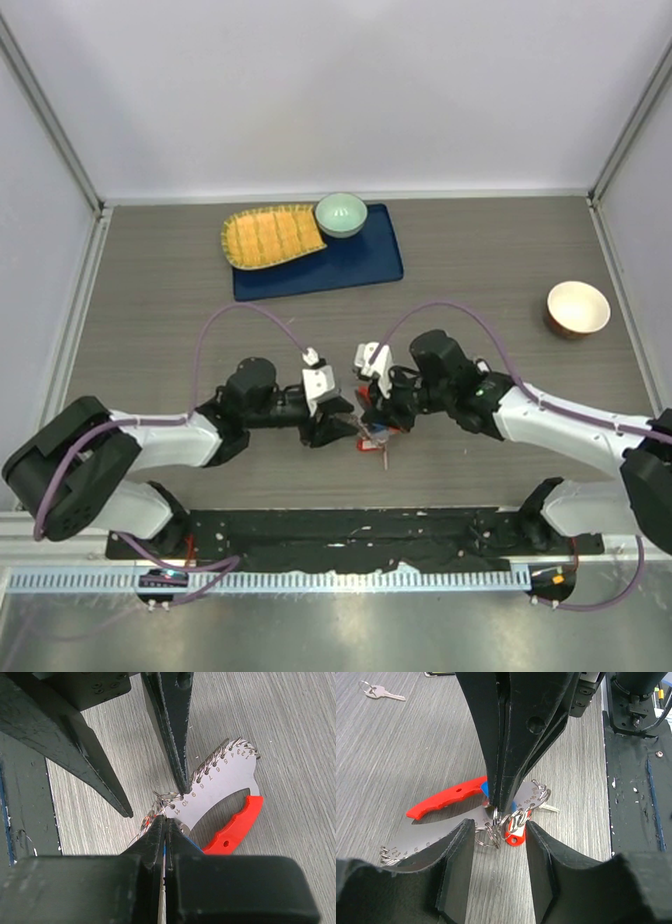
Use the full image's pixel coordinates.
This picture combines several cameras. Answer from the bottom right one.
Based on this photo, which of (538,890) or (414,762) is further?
(414,762)

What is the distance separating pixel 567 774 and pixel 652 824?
0.116m

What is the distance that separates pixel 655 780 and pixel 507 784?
241 millimetres

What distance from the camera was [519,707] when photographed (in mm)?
85

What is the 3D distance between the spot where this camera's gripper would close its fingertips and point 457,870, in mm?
65

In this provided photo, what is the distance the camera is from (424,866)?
0.066 meters

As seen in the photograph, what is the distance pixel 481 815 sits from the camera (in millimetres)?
173

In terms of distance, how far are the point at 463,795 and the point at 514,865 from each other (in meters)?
0.087

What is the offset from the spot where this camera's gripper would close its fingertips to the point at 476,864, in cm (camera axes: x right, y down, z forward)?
(-2.4, 4.7, 5.3)

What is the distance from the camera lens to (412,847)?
0.574ft

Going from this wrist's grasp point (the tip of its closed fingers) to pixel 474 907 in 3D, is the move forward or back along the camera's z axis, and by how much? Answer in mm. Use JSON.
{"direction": "forward", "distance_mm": 38}

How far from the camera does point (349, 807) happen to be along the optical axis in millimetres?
212

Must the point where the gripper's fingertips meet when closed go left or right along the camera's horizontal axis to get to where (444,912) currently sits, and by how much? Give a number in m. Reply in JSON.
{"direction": "left", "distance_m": 0.017}

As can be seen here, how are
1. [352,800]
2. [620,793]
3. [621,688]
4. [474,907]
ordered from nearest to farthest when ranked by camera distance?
[474,907] → [352,800] → [620,793] → [621,688]

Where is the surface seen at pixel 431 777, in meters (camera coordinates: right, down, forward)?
(-0.084, -0.025, 0.237)

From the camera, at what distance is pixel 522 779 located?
0.497 feet

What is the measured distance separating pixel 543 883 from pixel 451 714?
26.3cm

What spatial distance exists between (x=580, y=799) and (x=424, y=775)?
0.604 ft

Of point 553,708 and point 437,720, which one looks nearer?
point 553,708

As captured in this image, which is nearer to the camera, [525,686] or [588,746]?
[525,686]

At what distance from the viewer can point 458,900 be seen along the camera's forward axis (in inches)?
3.55

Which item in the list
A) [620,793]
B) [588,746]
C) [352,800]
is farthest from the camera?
[588,746]

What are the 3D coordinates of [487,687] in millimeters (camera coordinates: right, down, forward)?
(-7, -46, 84)

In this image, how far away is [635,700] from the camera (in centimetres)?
31.4

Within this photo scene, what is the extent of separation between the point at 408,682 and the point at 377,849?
0.239m

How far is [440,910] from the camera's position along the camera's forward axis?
0.067 m

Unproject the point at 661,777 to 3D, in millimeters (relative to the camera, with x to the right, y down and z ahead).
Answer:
(207, -28, 269)
